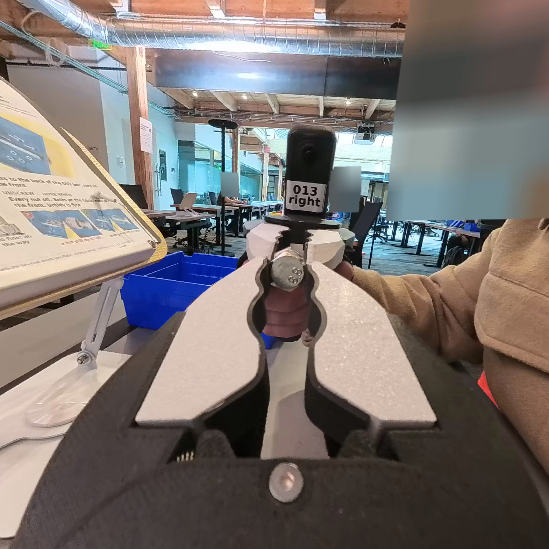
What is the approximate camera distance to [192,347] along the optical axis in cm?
8.1

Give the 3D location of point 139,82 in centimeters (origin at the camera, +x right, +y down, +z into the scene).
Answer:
(-182.0, -260.2, 409.7)

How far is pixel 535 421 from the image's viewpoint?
0.800 feet

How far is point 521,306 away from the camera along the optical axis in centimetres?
27.0

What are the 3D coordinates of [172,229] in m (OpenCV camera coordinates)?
(-1.193, -0.518, 3.464)

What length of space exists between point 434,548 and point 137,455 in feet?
0.177

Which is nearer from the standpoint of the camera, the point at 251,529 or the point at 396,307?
the point at 251,529

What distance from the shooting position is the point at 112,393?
69mm

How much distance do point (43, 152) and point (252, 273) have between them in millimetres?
362

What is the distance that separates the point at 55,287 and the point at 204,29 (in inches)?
169.43

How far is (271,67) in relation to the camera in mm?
4041

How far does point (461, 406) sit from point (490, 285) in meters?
0.333

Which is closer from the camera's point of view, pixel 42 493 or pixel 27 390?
pixel 42 493

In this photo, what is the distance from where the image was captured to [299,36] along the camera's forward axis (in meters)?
3.323

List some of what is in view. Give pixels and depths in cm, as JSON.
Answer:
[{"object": "bolt", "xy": [286, 275], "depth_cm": 12.8}]

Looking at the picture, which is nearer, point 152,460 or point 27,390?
point 152,460

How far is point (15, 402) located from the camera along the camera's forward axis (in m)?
0.323

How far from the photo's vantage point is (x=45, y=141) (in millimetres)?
355
